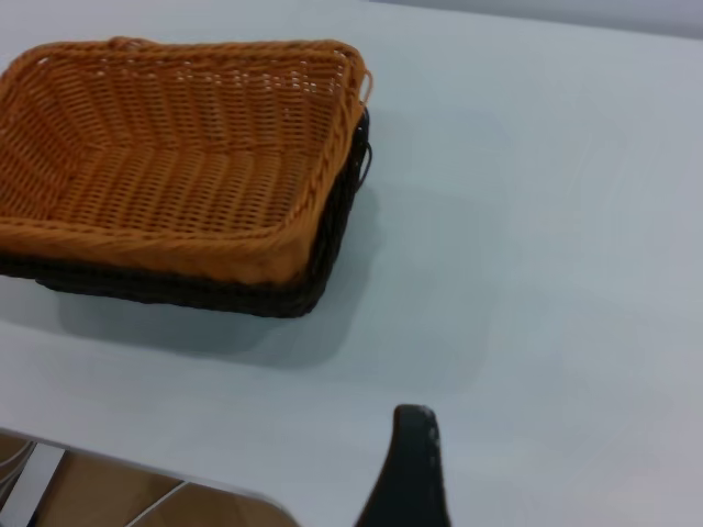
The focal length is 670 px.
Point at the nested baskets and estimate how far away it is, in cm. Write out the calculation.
Location: (176, 166)
Edge pixels: (184, 305), (186, 45)
Apparent span = sqrt((186 - 184)^2 + (305 - 45)^2) = 260 px
True span: about 21.4 cm
Depth = focal length * true span / apparent span = 670 * 21.4 / 260 = 55.1 cm
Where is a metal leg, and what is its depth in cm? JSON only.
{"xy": [34, 483], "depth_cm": 129.8}
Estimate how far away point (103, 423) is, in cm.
50.4
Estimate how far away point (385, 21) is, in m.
0.74
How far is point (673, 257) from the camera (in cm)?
54.7
